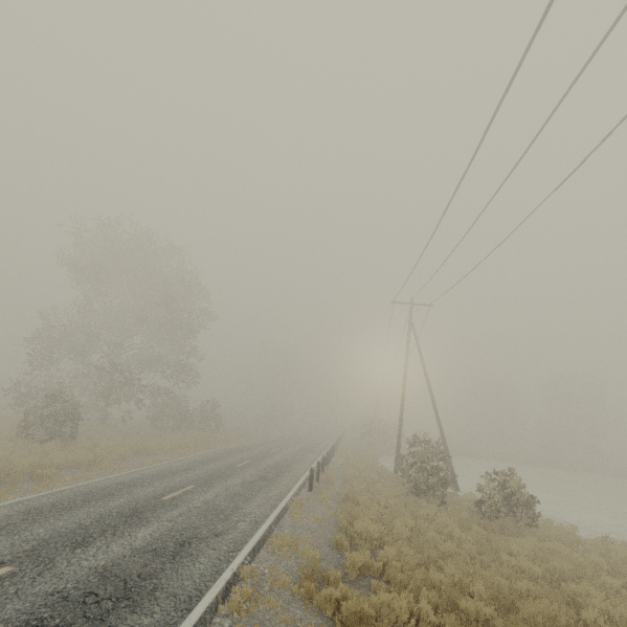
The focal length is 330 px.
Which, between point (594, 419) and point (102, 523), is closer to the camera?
point (102, 523)

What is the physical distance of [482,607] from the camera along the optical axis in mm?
6327

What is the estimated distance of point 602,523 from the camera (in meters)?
17.4

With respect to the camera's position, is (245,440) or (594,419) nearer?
(245,440)

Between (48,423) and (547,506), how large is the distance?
30197 millimetres

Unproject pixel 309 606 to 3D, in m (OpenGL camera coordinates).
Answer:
(-0.09, -5.65, -6.27)

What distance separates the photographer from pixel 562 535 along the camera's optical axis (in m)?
12.1

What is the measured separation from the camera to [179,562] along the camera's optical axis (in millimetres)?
6979

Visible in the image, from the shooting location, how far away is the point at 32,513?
8587 mm

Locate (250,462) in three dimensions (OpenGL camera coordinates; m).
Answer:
(-3.75, -8.89, -19.56)

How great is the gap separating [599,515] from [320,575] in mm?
21182

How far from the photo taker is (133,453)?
19.7m

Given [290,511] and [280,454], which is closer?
[290,511]

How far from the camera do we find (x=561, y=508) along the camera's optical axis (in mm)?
20250

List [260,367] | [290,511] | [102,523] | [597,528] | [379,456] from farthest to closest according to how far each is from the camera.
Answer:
[260,367], [379,456], [597,528], [290,511], [102,523]

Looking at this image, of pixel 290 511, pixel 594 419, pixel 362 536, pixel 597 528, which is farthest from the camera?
pixel 594 419

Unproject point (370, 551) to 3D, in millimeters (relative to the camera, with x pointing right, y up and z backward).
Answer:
(1494, -6367, -8789)

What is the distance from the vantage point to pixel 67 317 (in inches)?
1298

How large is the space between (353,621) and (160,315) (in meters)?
27.6

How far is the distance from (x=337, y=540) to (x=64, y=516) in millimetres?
7316
